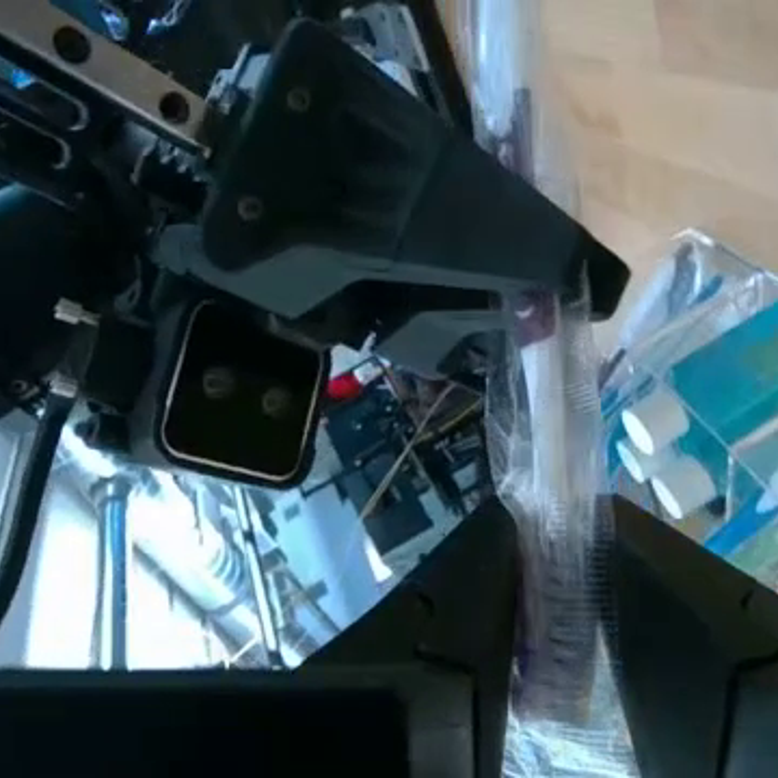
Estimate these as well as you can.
is the white cap near (683, 485) thinner than 0.46 inches across Answer: no
